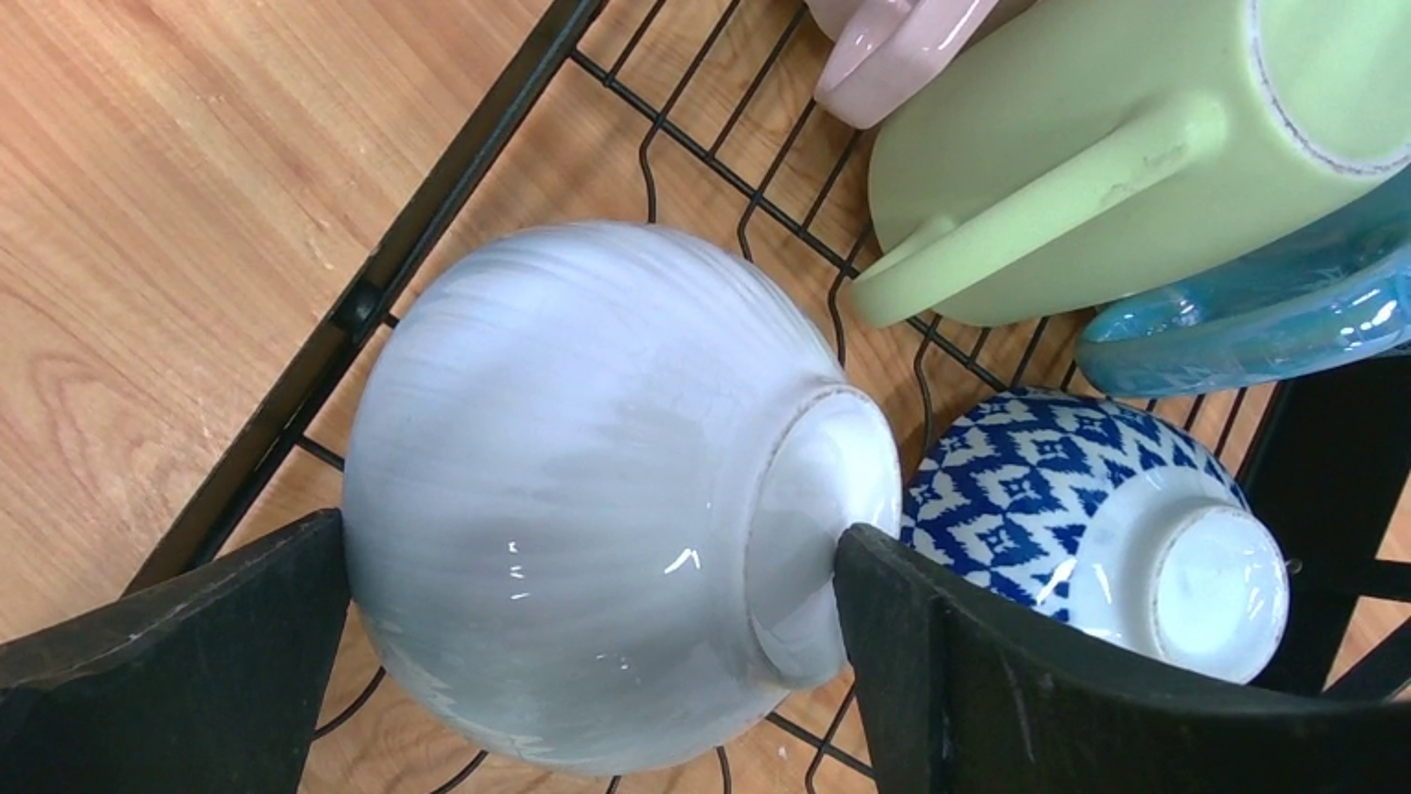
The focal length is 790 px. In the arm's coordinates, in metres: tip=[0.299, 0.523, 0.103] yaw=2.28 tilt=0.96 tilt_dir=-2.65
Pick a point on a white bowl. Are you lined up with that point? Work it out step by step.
White bowl: pixel (586, 487)
Spot straight below the gripper: (590, 533)
Error right in the picture ≈ -0.007 m
Error up in the picture ≈ 0.009 m
Picture right, in the arm's axes = (cos(yaw), sin(yaw)) = (cos(2.28), sin(2.28)) = (-0.651, 0.759)
Picture up, in the arm's axes = (-sin(yaw), cos(yaw)) = (-0.759, -0.651)
Move = error right × picture right + error up × picture up = -0.007 × (-0.651, 0.759) + 0.009 × (-0.759, -0.651) = (-0.002, -0.011) m
Goal = tip + move = (0.299, 0.523) + (-0.002, -0.011) = (0.297, 0.512) m
Distance to move = √((-0.002)² + (-0.011)²) = 0.011 m
Lined up (within 0.02 m)? 0.011 < 0.02, so yes
